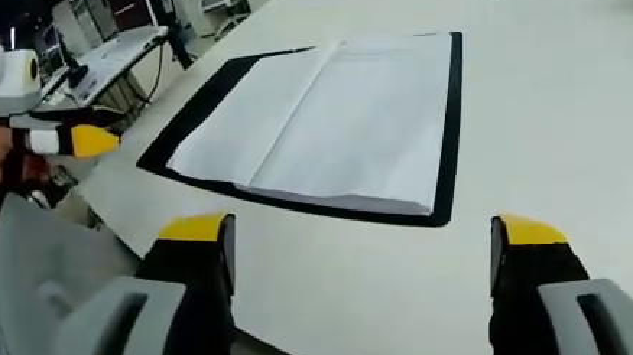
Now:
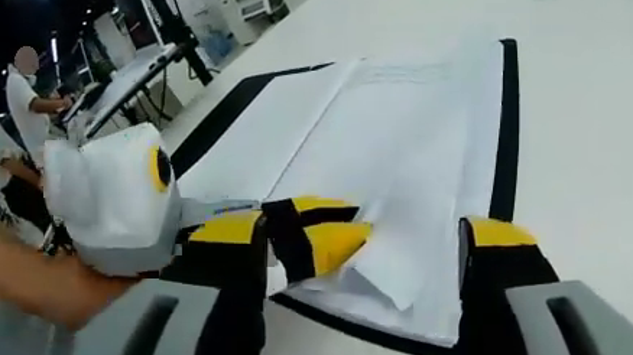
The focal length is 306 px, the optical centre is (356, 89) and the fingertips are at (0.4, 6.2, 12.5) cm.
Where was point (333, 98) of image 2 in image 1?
[316, 76]
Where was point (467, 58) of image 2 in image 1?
[424, 45]
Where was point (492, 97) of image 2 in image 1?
[441, 79]
